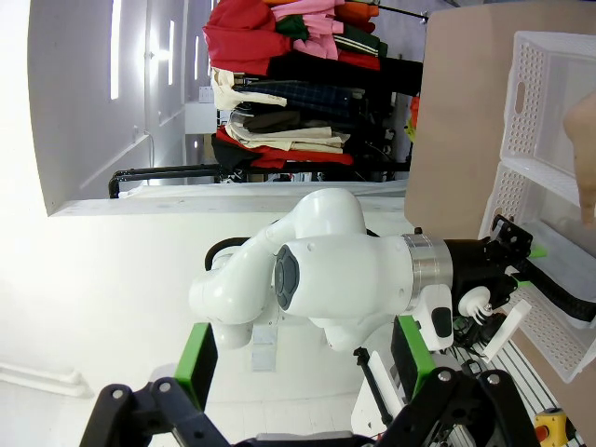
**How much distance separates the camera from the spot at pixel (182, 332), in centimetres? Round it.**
214

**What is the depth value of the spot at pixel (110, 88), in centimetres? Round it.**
257

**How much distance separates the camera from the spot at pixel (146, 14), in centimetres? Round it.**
320

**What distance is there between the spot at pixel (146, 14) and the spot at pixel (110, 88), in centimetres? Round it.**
145

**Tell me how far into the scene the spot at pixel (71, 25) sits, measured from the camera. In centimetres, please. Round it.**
163

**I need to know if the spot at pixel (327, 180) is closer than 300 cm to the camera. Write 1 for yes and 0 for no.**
1

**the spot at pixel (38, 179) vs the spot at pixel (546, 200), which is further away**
spot at pixel (38, 179)

